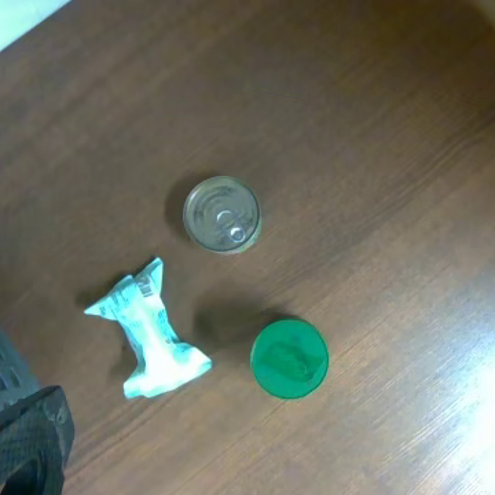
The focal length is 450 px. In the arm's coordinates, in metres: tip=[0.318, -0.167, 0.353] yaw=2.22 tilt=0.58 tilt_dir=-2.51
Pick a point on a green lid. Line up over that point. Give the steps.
Green lid: at (288, 355)
Spot straight below the gripper: (297, 340)
Gap right in the picture ≈ -0.007 m
Gap up in the picture ≈ -0.013 m
Picture right, in the arm's axes = (cos(yaw), sin(yaw)) = (cos(2.22), sin(2.22)) = (-0.605, 0.797)
Picture up, in the arm's axes = (-sin(yaw), cos(yaw)) = (-0.797, -0.605)
Move = gap right × picture right + gap up × picture up = -0.007 × (-0.605, 0.797) + (-0.013) × (-0.797, -0.605) = (0.015, 0.002) m
New position = tip + move = (0.318, -0.167) + (0.015, 0.002) = (0.333, -0.165) m
Distance to move = √(0.015² + 0.002²) = 0.015 m
Lined up already (within 0.02 m)? 0.015 < 0.02, so yes
